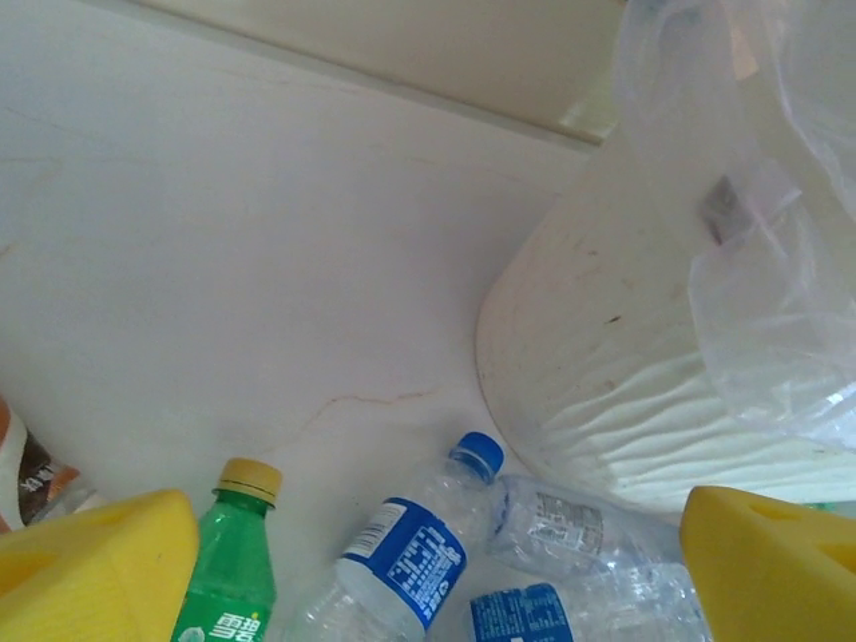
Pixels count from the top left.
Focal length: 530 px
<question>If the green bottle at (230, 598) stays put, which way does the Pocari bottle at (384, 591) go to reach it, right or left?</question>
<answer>Left.</answer>
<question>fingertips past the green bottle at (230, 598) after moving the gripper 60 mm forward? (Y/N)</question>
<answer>N.</answer>
